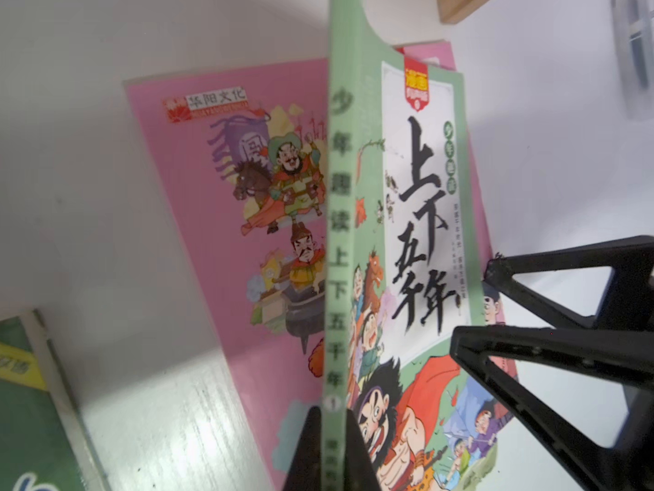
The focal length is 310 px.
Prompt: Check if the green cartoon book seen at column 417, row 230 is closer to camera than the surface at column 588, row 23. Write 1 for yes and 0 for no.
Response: 1

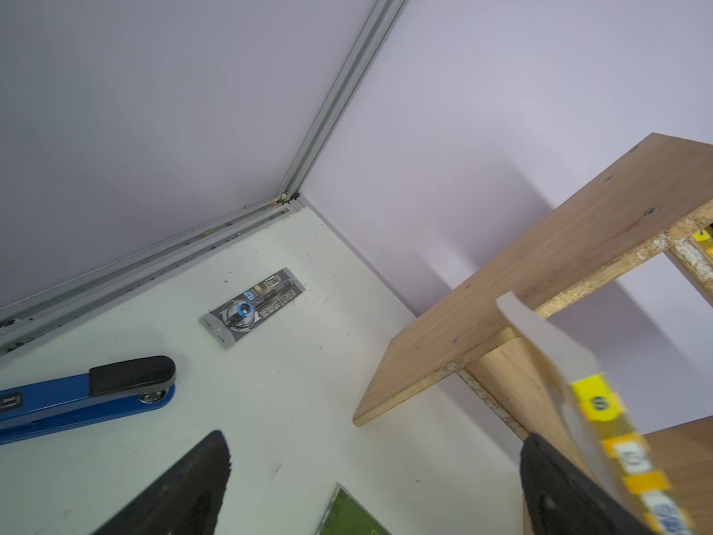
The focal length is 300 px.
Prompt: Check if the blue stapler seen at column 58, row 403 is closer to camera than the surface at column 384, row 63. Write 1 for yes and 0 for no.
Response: 1

